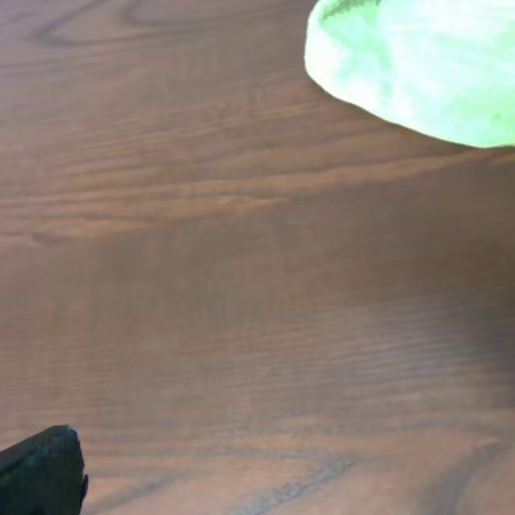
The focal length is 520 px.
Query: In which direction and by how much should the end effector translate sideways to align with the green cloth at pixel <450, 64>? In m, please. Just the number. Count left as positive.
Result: -0.08
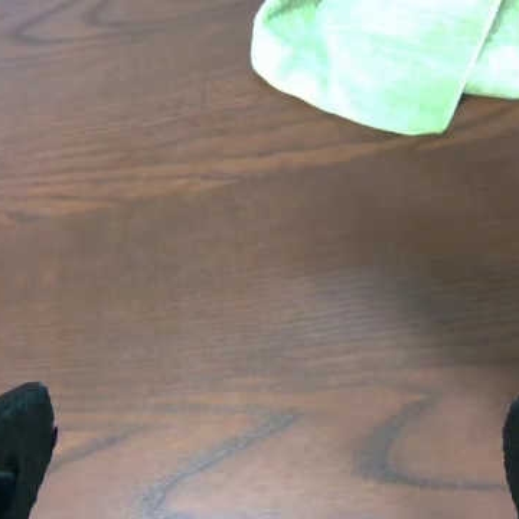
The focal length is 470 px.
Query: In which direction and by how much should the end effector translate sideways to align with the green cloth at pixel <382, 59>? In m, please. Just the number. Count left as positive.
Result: -0.08
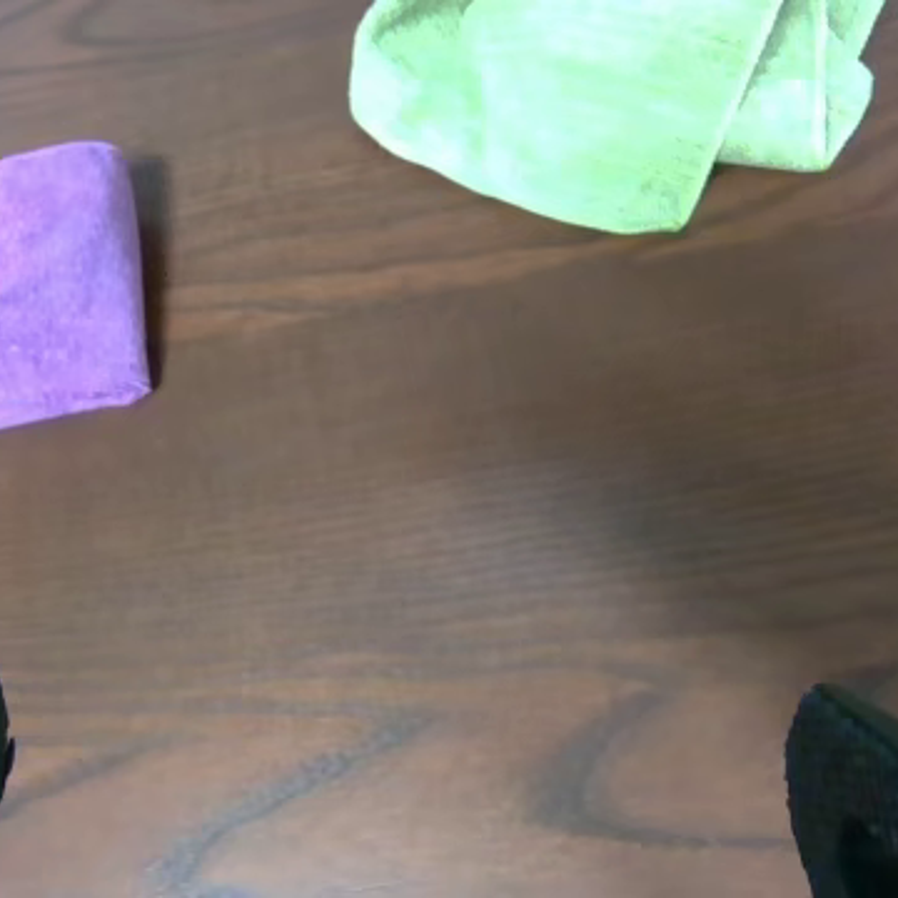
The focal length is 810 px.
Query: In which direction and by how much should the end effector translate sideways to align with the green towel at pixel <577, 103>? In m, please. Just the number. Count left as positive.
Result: -0.08
